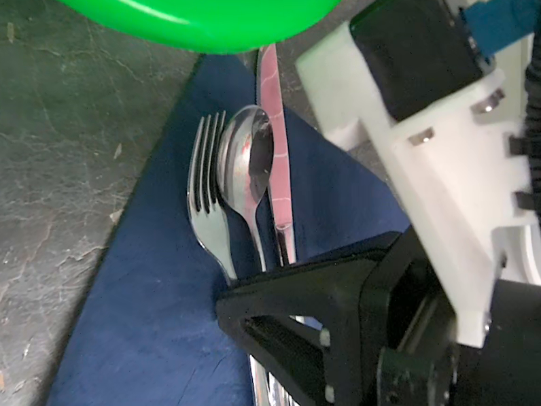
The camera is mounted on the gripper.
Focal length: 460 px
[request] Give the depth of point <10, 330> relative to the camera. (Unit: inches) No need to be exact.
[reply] 6 in.
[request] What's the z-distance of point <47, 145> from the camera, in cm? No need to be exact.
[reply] 16 cm, roughly.
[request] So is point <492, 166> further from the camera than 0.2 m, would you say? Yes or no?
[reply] No.
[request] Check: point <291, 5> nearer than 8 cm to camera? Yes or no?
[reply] No.
